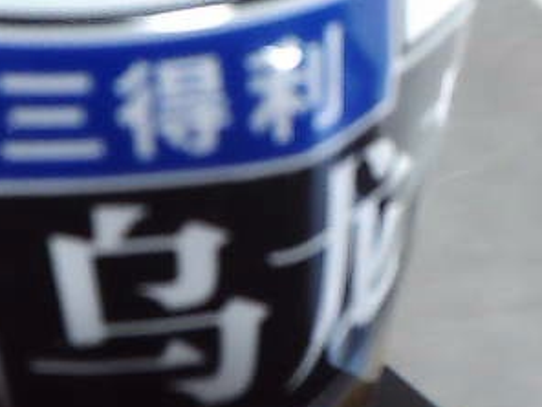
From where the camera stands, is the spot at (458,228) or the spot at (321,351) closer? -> The spot at (458,228) and the spot at (321,351) differ in depth, and the closer of them is the spot at (321,351).
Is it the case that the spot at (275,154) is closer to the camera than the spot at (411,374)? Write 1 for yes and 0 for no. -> 1
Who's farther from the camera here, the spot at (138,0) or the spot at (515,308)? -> In this photo, of the spot at (138,0) and the spot at (515,308), the more distant one is the spot at (515,308).
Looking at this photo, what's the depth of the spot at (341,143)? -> The z-distance from the camera to the spot at (341,143) is 7 centimetres.
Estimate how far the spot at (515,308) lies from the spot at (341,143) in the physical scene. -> Measured in 3D, the distance from the spot at (341,143) to the spot at (515,308) is 49 centimetres.
